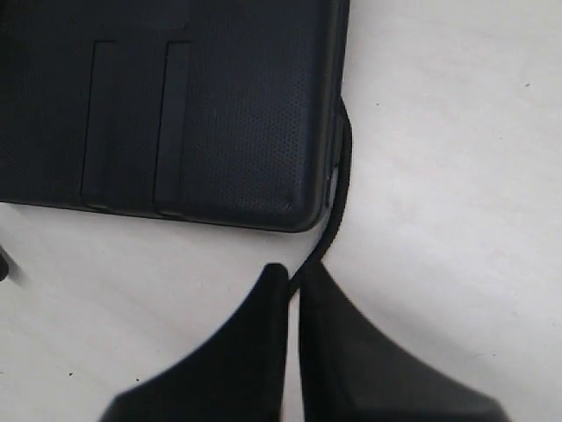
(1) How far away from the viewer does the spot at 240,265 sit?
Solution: Measured from the camera, the spot at 240,265 is 24.8 cm away.
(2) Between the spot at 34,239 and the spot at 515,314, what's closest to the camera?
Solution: Of the spot at 34,239 and the spot at 515,314, the camera is closer to the spot at 515,314.
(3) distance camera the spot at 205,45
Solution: Along the camera's viewing axis, the spot at 205,45 is 19.7 cm out.
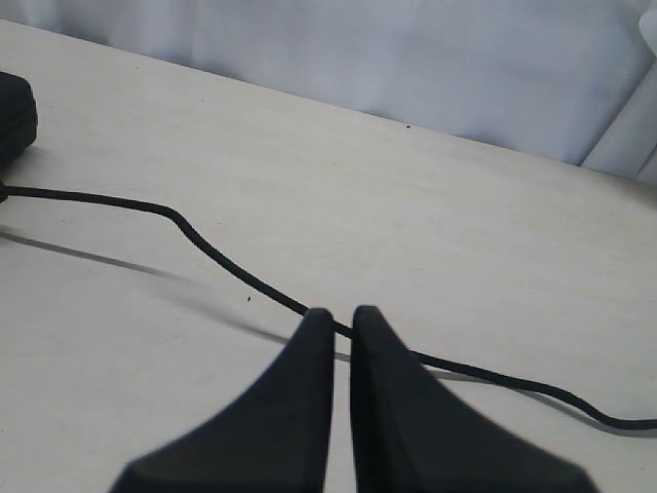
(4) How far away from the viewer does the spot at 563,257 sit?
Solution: Measured from the camera, the spot at 563,257 is 53.2 cm away.
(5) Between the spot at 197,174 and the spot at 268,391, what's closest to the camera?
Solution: Of the spot at 197,174 and the spot at 268,391, the camera is closer to the spot at 268,391.
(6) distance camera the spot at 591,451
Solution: Along the camera's viewing axis, the spot at 591,451 is 34.0 cm out.
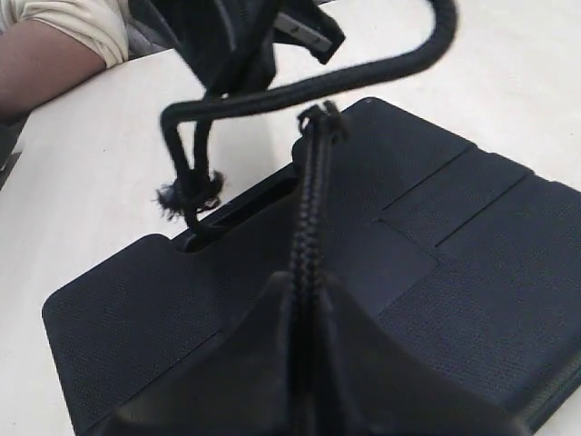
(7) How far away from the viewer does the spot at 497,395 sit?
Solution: Measured from the camera, the spot at 497,395 is 17.6 cm away.
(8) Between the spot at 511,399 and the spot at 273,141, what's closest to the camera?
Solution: Of the spot at 511,399 and the spot at 273,141, the camera is closer to the spot at 511,399.
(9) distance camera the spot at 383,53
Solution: Along the camera's viewing axis, the spot at 383,53 is 51.5 cm out.
